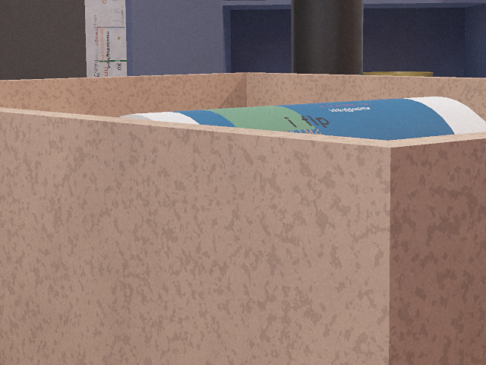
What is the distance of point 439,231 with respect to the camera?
0.21 meters

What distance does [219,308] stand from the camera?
239 millimetres

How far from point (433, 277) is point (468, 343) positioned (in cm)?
1.8

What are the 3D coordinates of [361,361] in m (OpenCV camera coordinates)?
(0.022, 0.034, 0.206)

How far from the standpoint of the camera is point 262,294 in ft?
0.74

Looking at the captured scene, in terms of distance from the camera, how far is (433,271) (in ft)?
0.68

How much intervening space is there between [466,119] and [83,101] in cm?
25.1

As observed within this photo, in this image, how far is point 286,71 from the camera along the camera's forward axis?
255.0 centimetres

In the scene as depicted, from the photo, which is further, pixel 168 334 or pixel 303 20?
pixel 303 20

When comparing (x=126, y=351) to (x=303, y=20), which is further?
(x=303, y=20)

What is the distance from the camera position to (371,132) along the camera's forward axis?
38.9 centimetres

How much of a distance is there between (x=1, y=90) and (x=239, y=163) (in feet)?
1.21

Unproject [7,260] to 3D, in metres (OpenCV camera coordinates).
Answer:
(-0.068, 0.022, 0.315)

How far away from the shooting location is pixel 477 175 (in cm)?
21.2

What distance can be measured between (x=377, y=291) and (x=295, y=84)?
44.9 centimetres

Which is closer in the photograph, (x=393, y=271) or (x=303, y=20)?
(x=393, y=271)

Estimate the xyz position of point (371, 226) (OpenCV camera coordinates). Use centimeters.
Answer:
(2.4, 0.8, 20.1)

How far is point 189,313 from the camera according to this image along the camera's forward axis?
0.812 ft

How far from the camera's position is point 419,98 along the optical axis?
0.44 m

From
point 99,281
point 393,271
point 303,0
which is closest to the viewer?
point 393,271

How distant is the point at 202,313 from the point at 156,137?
0.137ft

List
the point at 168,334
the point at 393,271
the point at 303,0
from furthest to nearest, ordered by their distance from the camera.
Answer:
the point at 303,0
the point at 168,334
the point at 393,271

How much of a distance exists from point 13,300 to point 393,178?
0.506ft
